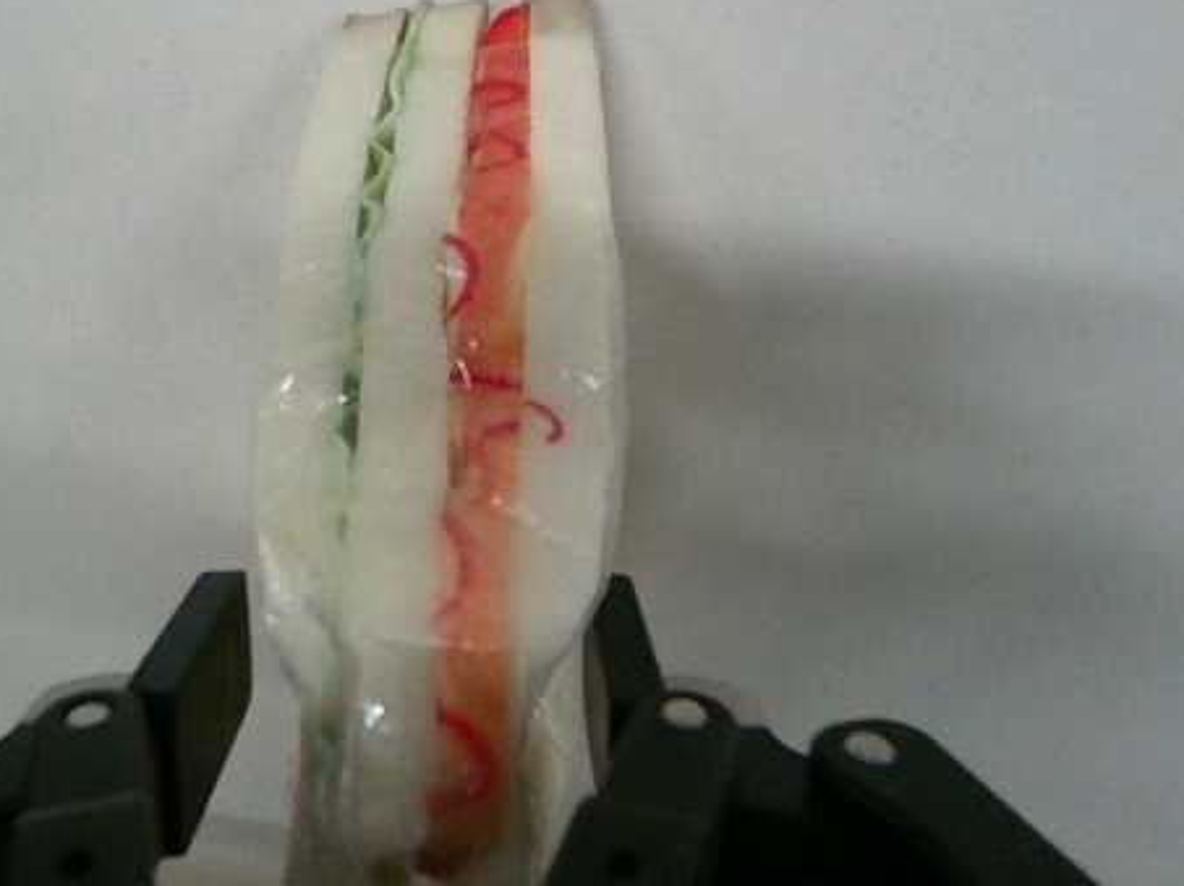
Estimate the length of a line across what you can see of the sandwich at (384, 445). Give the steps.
Actual span ≈ 5.0 cm
Edge pixels: (254, 445), (623, 445)
Span in pixels = 623 − 254 = 369 px
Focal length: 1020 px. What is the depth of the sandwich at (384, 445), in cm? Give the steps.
Depth = focal length × actual span ÷ span in pixels = 1020 × 5.0 ÷ 369 = 13.8 cm
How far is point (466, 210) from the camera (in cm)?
15.2
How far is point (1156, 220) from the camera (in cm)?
18.4
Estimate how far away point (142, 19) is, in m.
0.20
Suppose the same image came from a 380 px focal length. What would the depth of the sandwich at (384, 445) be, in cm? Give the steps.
Depth = focal length × actual span ÷ span in pixels = 380 × 5.0 ÷ 369 = 5.1 cm
